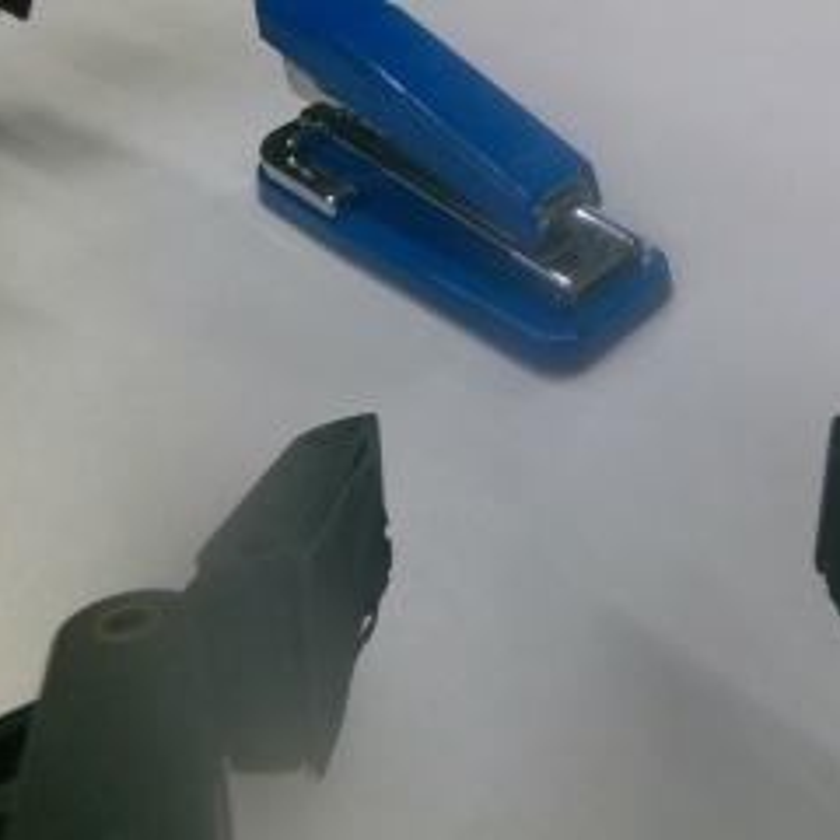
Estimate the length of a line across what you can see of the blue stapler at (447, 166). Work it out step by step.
Actual size ≈ 5.8 cm
Endpoints: (369, 267), (503, 95)
Size in the image = √((503 - 369)² + (267 - 95)²) = 218 px
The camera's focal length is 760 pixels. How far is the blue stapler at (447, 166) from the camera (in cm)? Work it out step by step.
Depth = focal length · actual size / size in the image = 760 · 5.8 / 218 = 20.2 cm
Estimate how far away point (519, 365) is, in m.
0.190
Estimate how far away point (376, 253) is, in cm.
20.8
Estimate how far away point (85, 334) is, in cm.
20.6
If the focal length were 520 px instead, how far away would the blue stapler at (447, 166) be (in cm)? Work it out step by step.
Depth = focal length · actual size / size in the image = 520 · 5.8 / 218 = 13.8 cm
